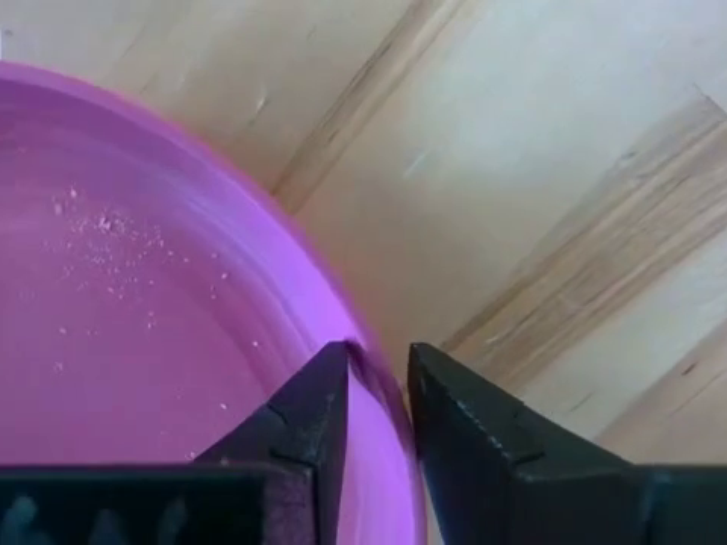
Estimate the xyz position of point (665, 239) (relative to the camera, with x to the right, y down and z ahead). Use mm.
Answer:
(66, -7, 111)

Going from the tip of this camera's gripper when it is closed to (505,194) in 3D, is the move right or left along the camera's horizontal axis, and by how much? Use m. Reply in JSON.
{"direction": "right", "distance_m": 0.028}

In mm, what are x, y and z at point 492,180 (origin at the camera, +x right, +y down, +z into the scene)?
(28, -20, 110)

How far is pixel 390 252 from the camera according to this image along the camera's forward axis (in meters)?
0.114

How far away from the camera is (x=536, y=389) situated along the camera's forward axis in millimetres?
118

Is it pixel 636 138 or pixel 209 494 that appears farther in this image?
pixel 636 138

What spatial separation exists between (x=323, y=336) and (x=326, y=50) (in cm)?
6.3

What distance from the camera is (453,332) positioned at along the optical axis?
0.382 feet

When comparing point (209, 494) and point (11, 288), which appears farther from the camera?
point (11, 288)

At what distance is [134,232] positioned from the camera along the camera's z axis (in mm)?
110

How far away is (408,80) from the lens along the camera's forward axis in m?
0.107

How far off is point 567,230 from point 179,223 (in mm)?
87

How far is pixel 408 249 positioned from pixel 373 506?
2.42 inches

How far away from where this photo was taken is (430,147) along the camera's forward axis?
109mm

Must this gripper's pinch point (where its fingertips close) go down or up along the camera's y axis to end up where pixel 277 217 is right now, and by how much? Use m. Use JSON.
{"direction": "up", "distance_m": 0.032}

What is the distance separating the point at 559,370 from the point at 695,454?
0.126 feet

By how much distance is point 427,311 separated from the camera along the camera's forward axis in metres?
0.116

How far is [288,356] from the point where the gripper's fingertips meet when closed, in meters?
0.021

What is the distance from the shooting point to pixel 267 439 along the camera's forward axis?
0.206 ft

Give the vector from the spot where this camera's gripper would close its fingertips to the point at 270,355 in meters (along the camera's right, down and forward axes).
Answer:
(-0.025, -0.001, 0.004)

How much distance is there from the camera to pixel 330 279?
10.6cm

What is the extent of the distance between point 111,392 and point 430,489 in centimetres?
8.1

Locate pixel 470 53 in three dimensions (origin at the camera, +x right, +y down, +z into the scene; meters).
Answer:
(0.022, -0.046, 0.106)

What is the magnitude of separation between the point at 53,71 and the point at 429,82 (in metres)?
0.085
